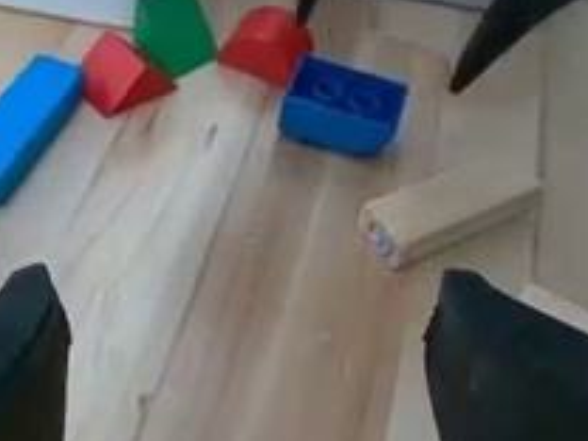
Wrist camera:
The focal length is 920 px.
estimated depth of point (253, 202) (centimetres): 37.1
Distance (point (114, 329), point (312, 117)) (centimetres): 12.8
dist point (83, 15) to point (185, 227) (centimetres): 13.5
